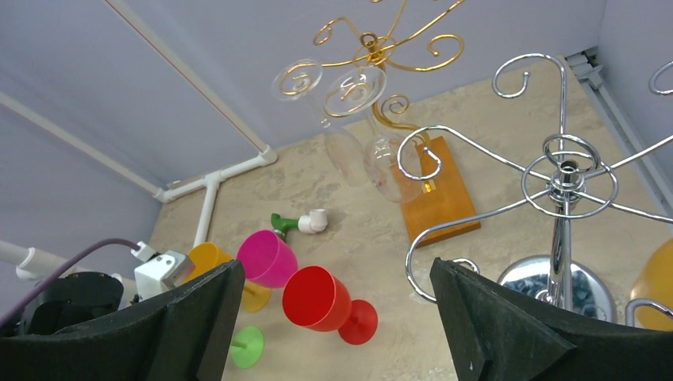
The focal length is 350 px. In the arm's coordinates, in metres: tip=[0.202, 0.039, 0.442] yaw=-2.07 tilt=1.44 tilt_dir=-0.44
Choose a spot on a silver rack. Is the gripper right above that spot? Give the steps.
Silver rack: pixel (567, 182)
Going straight down, the gripper lands at: (479, 376)
Offset right in the picture ~ 0.117 m
Offset up in the picture ~ 0.072 m
Picture right, in the arm's axes = (cos(yaw), sin(yaw)) = (cos(-2.07), sin(-2.07)) = (-0.479, -0.878)
Picture up, in the arm's axes = (-sin(yaw), cos(yaw)) = (0.878, -0.479)
Move = offset right * picture right + offset up * picture up = 0.117 * (-0.479, -0.878) + 0.072 * (0.878, -0.479) = (0.007, -0.137) m
New position = tip + move = (0.202, 0.039) + (0.007, -0.137) = (0.209, -0.098) m
Distance to move = sqrt(0.007**2 + (-0.137)**2) = 0.137 m
Lined up (within 0.02 m)? 0.137 >= 0.02, so no
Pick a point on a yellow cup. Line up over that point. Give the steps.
Yellow cup: pixel (652, 286)
Going straight down, the gripper lands at: (479, 376)
Offset right in the picture ~ 0.164 m
Offset up in the picture ~ 0.027 m
Picture right, in the arm's axes = (cos(yaw), sin(yaw)) = (cos(-2.07), sin(-2.07)) = (-0.479, -0.878)
Picture up, in the arm's axes = (-sin(yaw), cos(yaw)) = (0.878, -0.479)
Move = offset right * picture right + offset up * picture up = 0.164 * (-0.479, -0.878) + 0.027 * (0.878, -0.479) = (-0.055, -0.157) m
New position = tip + move = (0.202, 0.039) + (-0.055, -0.157) = (0.147, -0.118) m
Distance to move = sqrt((-0.055)**2 + (-0.157)**2) = 0.166 m
Already lined up (within 0.02 m)? 0.166 >= 0.02, so no
